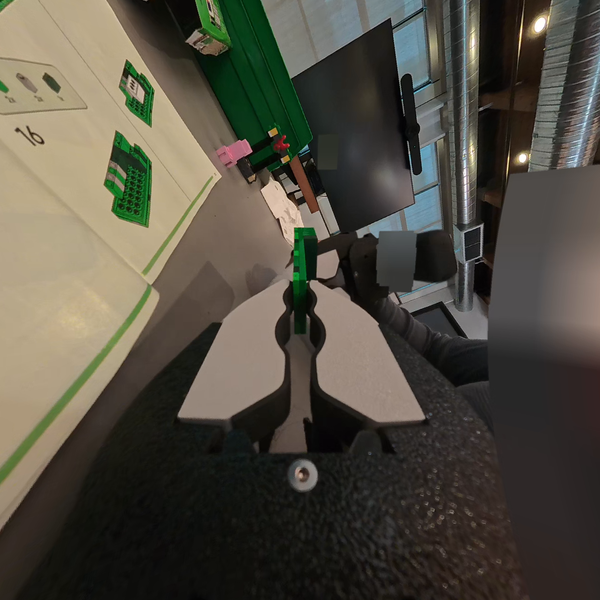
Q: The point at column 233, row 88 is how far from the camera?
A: 17.2 inches
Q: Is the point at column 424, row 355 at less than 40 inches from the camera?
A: Yes
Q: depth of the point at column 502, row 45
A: 110.3 inches
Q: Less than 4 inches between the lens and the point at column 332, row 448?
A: No
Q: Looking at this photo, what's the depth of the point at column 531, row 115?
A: 107.3 inches
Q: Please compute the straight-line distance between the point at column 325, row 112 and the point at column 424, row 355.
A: 107.7 inches
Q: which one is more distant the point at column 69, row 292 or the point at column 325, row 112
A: The point at column 325, row 112
